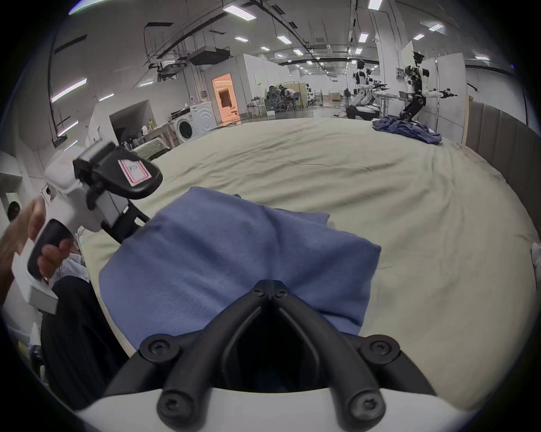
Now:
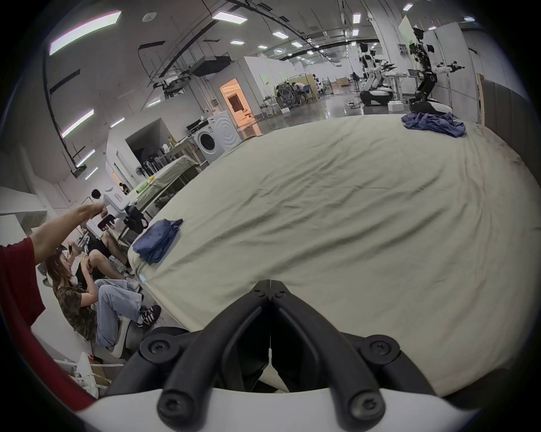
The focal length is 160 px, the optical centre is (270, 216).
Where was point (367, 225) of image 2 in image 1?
[274, 192]
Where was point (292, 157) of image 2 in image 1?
[241, 141]
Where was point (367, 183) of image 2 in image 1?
[297, 159]
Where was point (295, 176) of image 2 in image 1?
[232, 154]
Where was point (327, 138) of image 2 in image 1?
[284, 128]
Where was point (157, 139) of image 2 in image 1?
[140, 121]
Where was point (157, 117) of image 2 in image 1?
[145, 98]
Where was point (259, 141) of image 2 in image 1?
[225, 130]
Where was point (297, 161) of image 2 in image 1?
[243, 143]
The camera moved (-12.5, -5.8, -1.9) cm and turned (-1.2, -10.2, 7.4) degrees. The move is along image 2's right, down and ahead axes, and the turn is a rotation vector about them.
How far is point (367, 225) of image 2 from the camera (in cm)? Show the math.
Same point in image 1: (274, 192)
Lens distortion: too large to triangulate
Estimated depth ~ 24.1 cm
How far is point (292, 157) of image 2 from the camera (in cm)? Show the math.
Same point in image 1: (241, 141)
Lens distortion: too large to triangulate
Estimated depth ~ 56.3 cm
